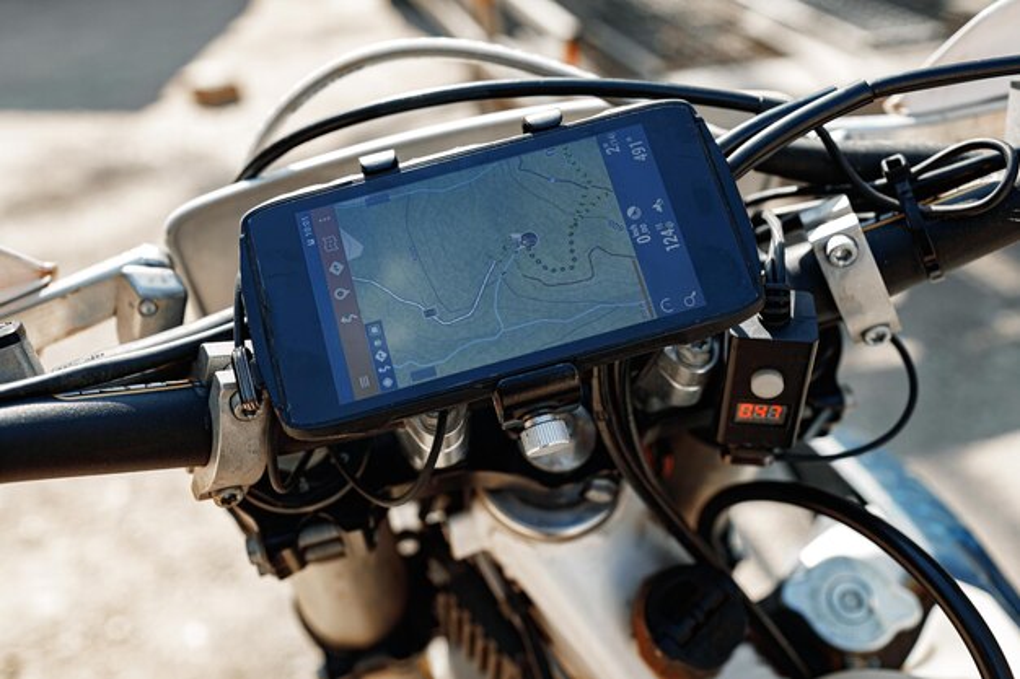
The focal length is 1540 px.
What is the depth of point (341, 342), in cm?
46.7
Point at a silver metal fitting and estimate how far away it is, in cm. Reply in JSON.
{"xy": [852, 272], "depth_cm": 50.2}
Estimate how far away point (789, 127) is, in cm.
49.8
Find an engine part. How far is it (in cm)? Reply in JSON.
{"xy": [851, 604], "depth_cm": 61.1}
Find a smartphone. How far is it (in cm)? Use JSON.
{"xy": [496, 267], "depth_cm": 47.2}
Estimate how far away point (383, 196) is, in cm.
48.3
